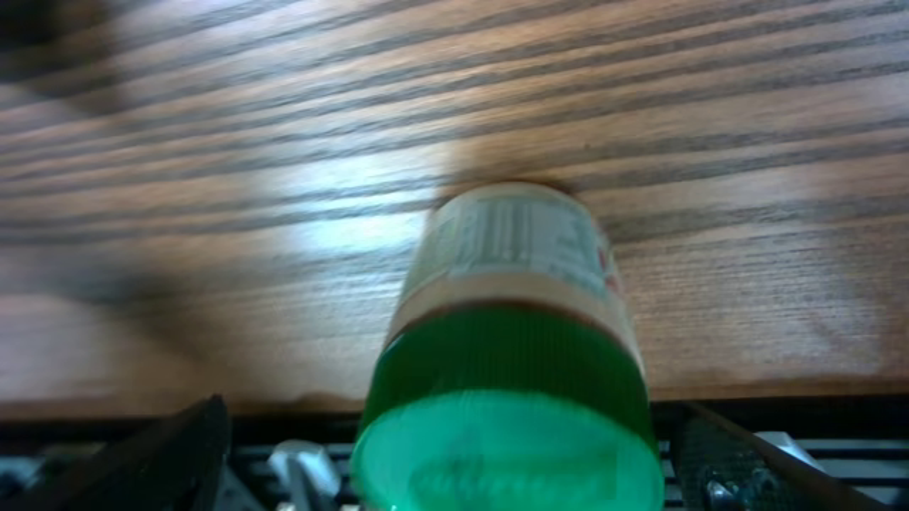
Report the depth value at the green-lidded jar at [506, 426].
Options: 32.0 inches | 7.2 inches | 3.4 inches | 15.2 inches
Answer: 3.4 inches
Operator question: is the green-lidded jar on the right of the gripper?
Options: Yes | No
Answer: Yes
